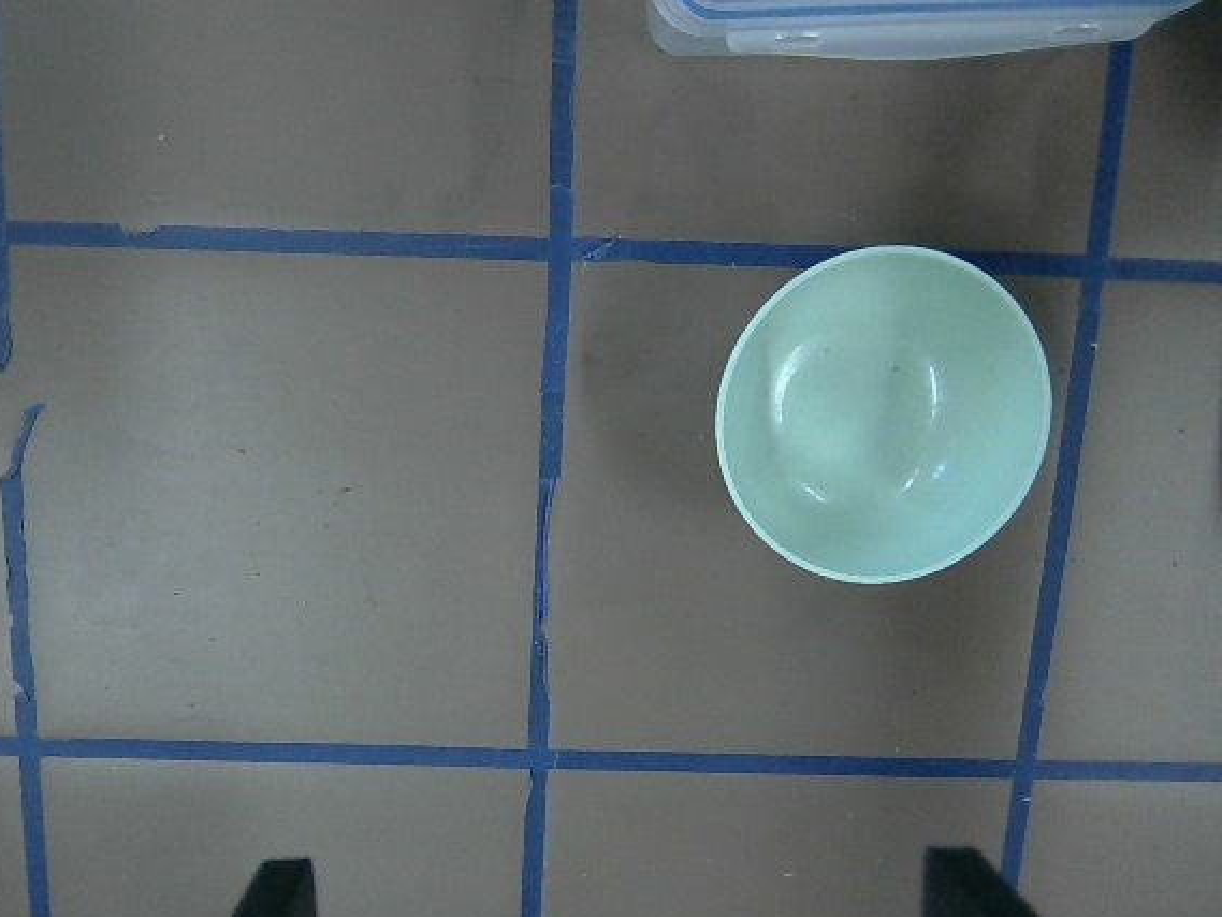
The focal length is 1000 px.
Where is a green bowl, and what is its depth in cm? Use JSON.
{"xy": [885, 398], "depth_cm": 45.2}
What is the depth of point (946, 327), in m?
0.425
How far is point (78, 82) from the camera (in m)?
0.425
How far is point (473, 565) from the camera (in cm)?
46.8
